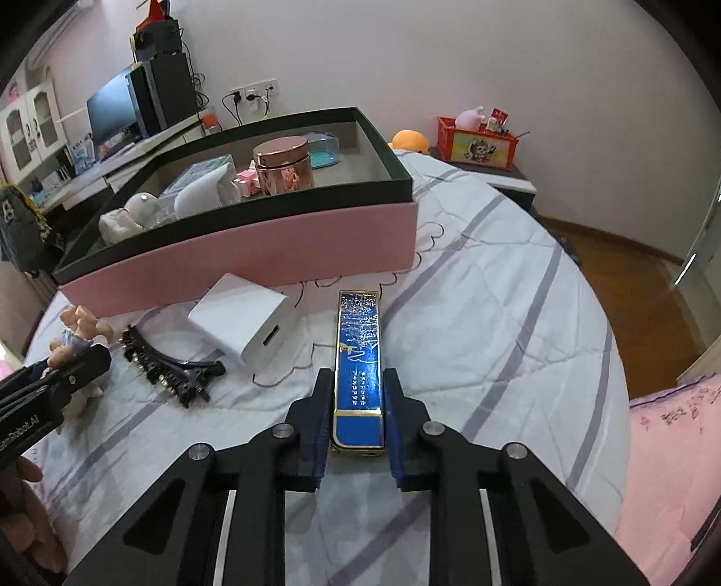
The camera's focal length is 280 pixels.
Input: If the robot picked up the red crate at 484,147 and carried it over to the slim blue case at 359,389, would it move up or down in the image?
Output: Down.
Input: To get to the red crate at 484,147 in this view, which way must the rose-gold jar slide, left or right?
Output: Right.
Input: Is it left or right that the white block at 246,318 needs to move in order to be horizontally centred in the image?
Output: Right.
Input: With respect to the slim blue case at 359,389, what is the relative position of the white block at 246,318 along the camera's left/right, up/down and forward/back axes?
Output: Left 5.5 cm, then up 2.7 cm, then forward 2.2 cm.
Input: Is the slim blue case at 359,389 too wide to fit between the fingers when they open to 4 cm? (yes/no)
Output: No.
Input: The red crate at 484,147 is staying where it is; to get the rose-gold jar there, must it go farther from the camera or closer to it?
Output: Farther.
